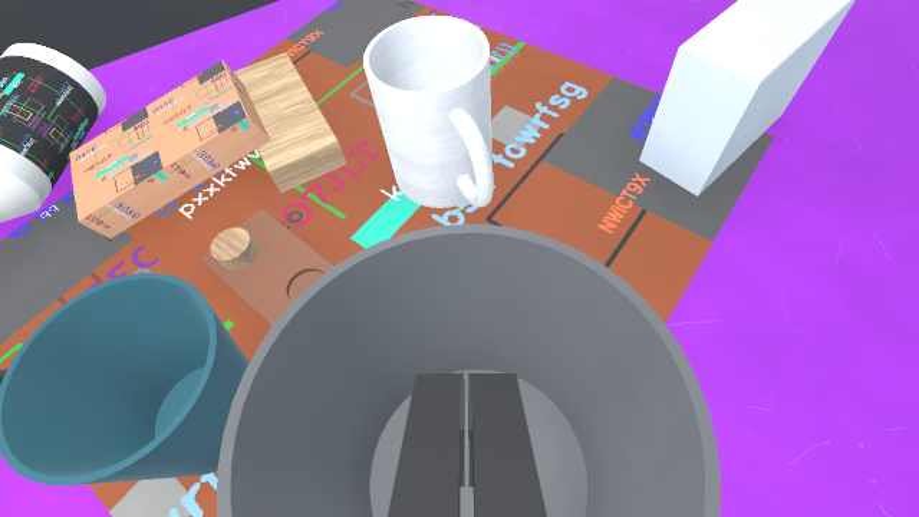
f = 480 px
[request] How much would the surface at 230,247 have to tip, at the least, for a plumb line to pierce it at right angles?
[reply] 0°
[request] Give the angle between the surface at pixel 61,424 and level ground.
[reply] 80°
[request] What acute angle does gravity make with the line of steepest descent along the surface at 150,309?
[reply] 10°
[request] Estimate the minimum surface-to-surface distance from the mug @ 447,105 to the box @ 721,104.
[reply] 104 millimetres
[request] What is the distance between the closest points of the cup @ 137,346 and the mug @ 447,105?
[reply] 135 millimetres
